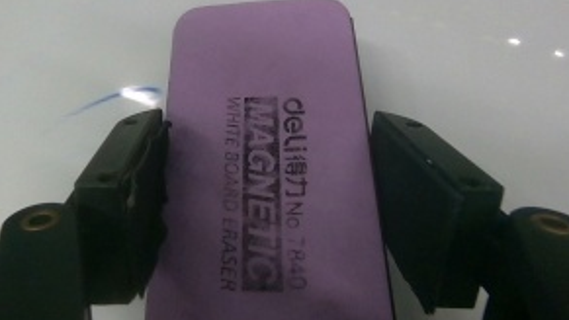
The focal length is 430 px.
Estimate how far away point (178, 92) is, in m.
0.097
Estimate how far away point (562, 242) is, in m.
0.060
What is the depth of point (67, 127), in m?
0.146
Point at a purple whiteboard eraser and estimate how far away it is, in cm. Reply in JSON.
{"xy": [268, 283], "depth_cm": 7.8}
